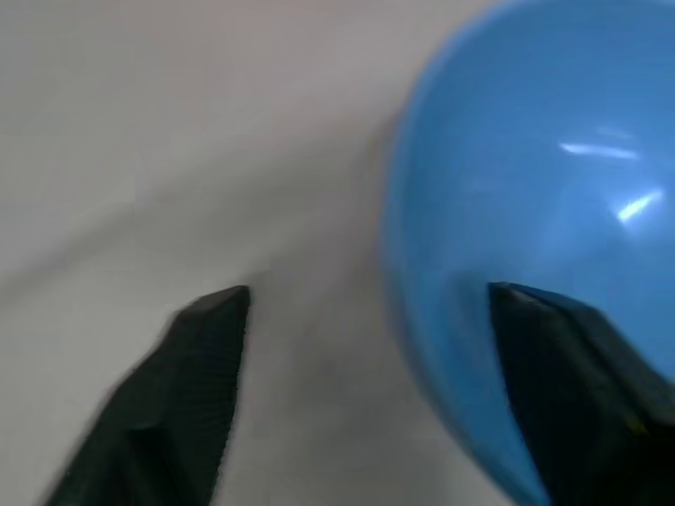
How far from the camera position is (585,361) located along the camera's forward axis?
0.065m

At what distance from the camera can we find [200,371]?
7.1cm

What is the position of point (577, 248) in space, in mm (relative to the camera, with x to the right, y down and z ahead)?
(77, -1, 129)

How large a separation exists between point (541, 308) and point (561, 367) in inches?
0.45

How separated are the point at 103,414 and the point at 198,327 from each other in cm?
2.0

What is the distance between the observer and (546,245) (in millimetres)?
125

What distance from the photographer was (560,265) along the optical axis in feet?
0.416

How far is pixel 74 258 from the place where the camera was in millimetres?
121

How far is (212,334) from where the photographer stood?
3.06 inches

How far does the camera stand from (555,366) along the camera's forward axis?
72 mm

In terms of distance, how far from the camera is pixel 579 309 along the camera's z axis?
0.072m

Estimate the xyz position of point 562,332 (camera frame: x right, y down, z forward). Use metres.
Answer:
(0.040, 0.014, 0.071)

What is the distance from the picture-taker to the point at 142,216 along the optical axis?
0.128 metres

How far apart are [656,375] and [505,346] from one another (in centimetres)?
3.2

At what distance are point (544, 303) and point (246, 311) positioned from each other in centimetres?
6.5

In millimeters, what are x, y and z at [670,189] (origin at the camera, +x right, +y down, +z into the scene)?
(107, -20, 130)
